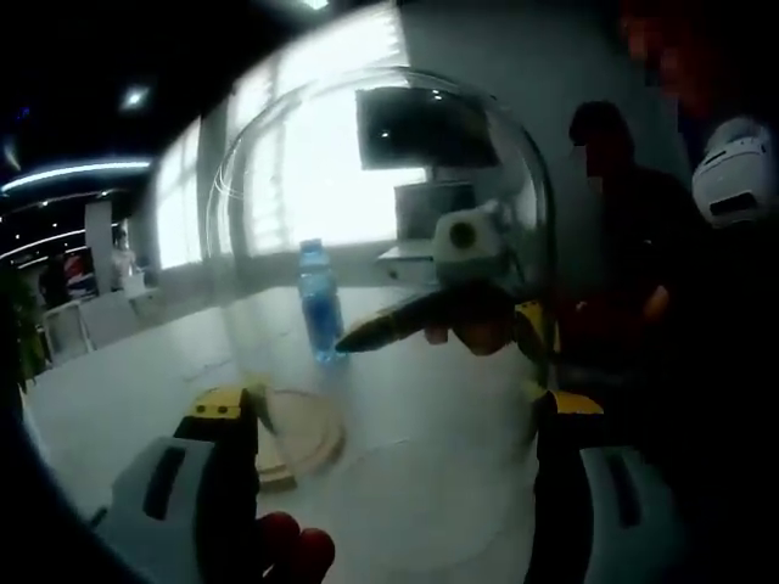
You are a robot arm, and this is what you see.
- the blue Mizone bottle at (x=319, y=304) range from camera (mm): 401
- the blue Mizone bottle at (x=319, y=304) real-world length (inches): 8.3
